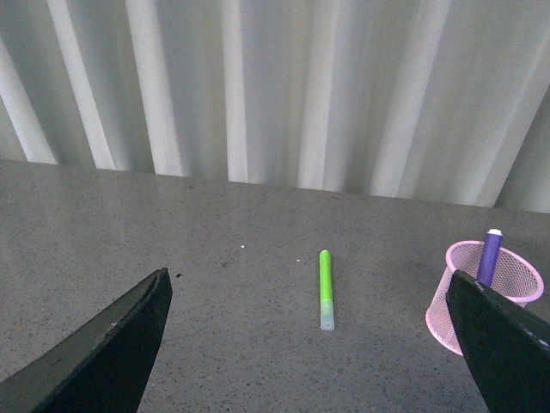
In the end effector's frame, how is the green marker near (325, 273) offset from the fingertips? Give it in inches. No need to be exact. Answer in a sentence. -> It's 2 in right, 9 in down and 11 in forward in the gripper's frame.
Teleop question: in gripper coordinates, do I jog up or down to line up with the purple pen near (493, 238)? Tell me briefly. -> Move down.
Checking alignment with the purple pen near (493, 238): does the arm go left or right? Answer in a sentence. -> Relative to my fingers, the purple pen near (493, 238) is on my right.
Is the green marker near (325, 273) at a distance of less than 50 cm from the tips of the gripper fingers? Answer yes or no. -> Yes
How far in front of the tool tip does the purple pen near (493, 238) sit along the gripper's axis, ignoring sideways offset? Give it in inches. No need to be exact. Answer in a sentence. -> Along the tool axis, the purple pen near (493, 238) sits beyond the tool tip by 9 in.
